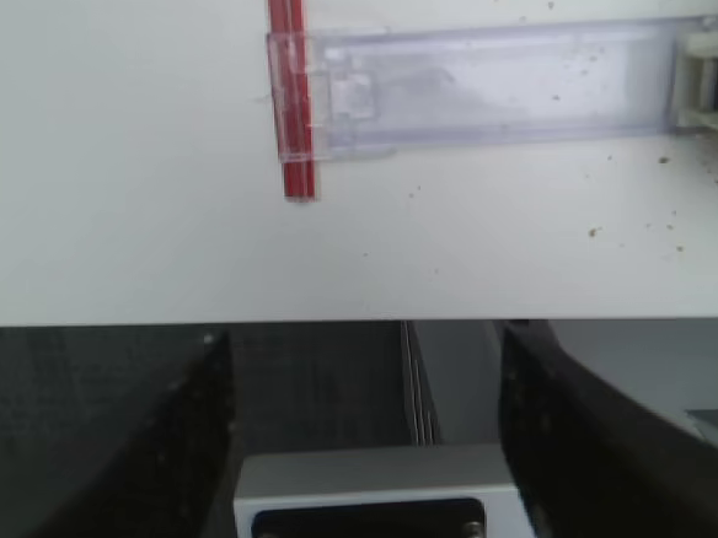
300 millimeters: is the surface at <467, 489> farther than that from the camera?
no

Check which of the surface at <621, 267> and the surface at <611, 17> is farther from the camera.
the surface at <621, 267>

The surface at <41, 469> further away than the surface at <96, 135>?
no

